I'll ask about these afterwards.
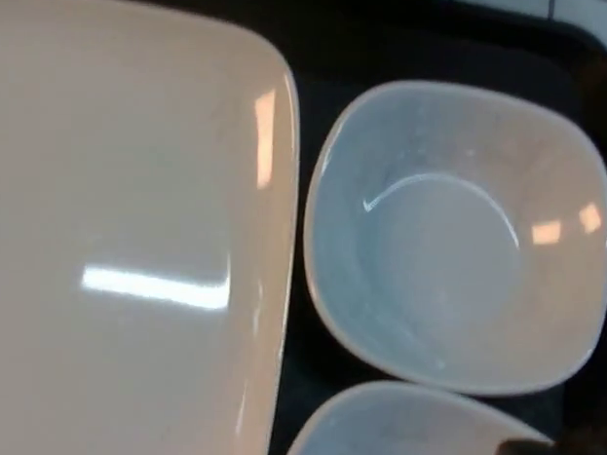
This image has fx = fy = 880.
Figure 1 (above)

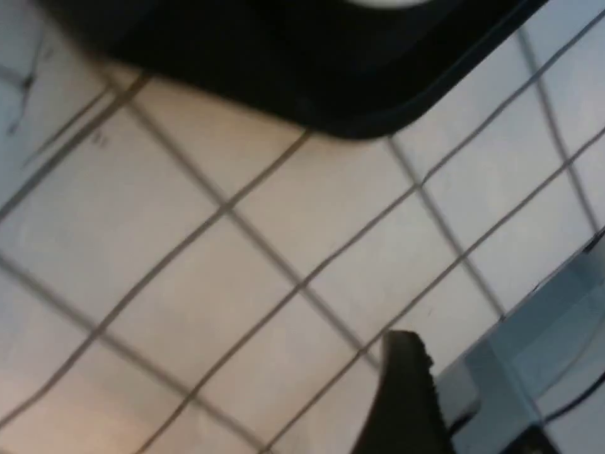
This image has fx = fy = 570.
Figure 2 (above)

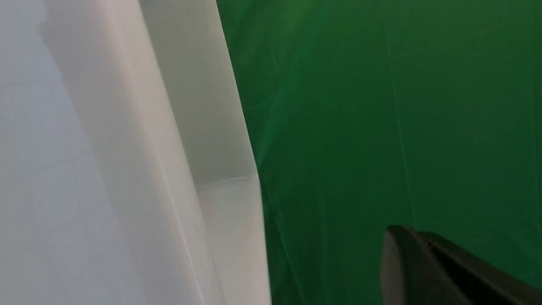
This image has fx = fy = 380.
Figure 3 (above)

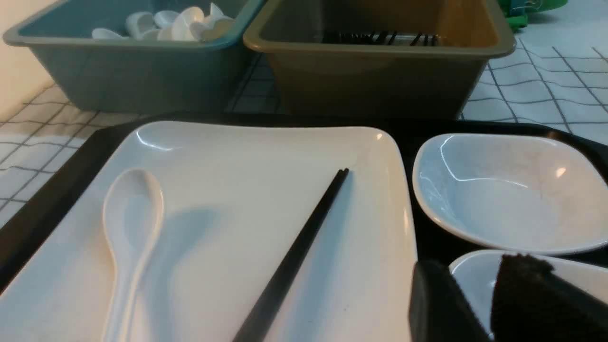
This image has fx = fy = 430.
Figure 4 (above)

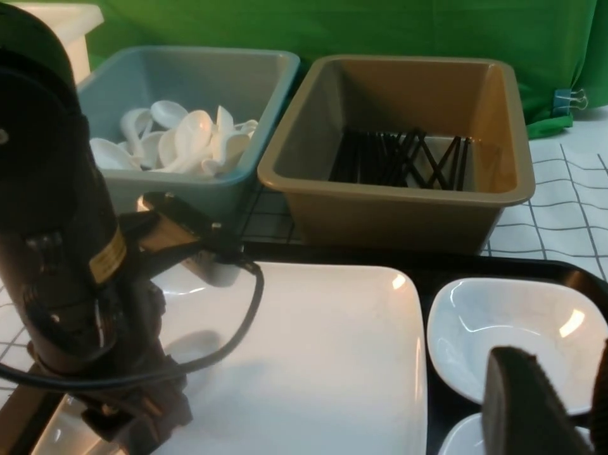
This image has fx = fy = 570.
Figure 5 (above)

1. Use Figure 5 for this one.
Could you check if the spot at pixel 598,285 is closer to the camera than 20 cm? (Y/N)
N.
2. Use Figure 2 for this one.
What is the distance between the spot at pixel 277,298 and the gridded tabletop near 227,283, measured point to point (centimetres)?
1.8 cm.
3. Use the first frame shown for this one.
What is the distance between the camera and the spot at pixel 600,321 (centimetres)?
37.3 cm.
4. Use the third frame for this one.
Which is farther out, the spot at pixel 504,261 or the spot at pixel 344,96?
The spot at pixel 504,261.
